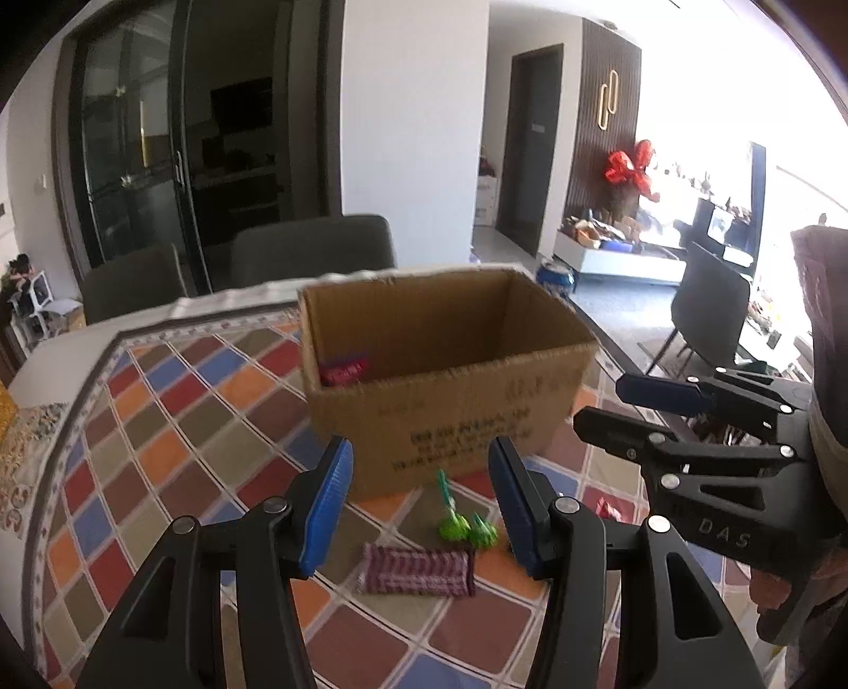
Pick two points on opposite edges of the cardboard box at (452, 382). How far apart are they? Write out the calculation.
Physical size ≈ 19.8 cm
Edges: (440, 272), (462, 474)
Size in the image = sqrt((462 - 440)^2 + (474 - 272)^2) = 203 px
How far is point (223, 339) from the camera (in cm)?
46.8
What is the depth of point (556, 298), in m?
0.288
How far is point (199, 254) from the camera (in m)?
1.238
